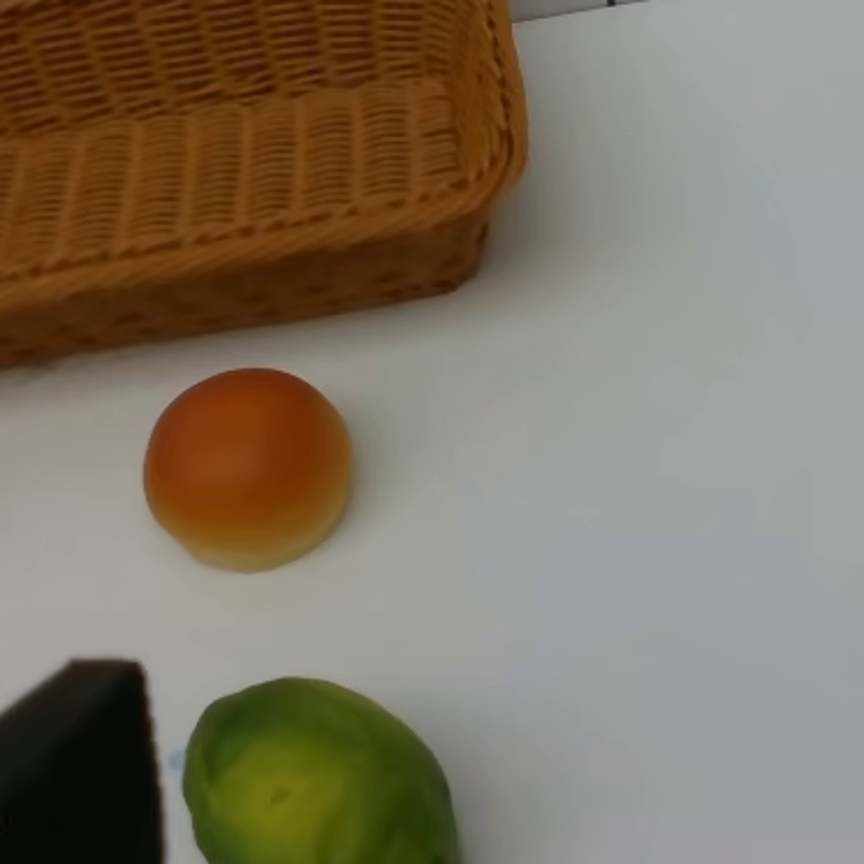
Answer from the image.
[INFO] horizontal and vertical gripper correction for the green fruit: 73 mm left and 159 mm down
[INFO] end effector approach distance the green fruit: 181 mm
